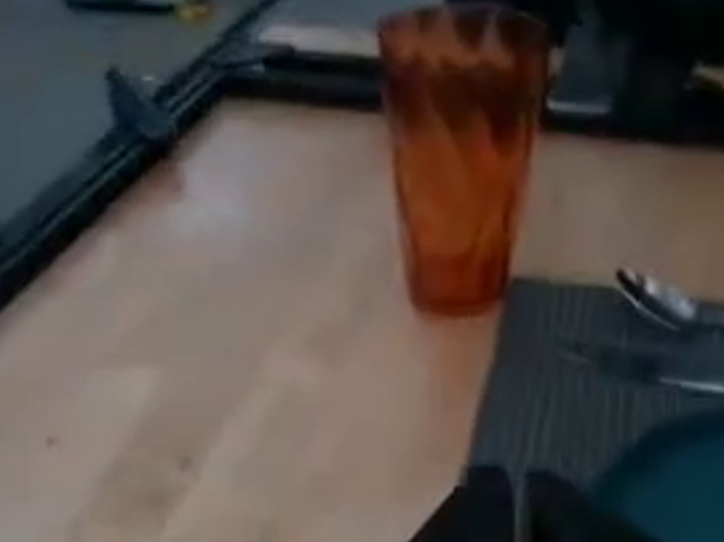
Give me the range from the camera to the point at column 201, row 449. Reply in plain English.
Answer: The camera is 41.7 cm from the point at column 201, row 449.
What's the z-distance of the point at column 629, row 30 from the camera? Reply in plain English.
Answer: 66.9 cm, roughly.
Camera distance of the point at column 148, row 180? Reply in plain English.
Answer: 64.2 cm or so.
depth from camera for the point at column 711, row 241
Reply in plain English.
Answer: Somewhere near 56.1 cm.
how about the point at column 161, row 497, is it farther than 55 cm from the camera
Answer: no
